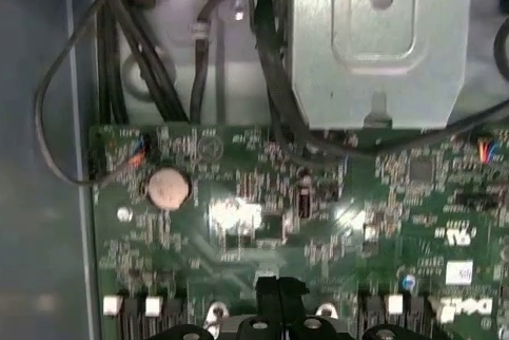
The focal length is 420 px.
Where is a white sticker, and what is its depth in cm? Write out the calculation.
Position in the image: (459, 269)
Edges: (446, 272), (472, 272)
Size in the image = 472 - 446 = 26 px
Actual size ≈ 1.3 cm
Depth = focal length × actual size / size in the image = 420 × 1.3 / 26 = 21.0 cm
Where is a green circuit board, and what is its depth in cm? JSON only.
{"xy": [436, 225], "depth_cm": 20.7}
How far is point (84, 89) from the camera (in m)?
0.204
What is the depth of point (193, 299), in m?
0.216
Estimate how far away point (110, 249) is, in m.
0.214
